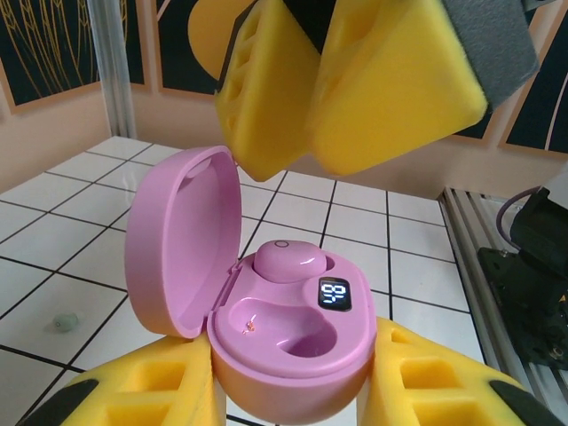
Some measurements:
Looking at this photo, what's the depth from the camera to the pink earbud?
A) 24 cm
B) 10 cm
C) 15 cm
B
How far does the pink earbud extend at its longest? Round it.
2 cm
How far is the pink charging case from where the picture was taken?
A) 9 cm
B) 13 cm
A
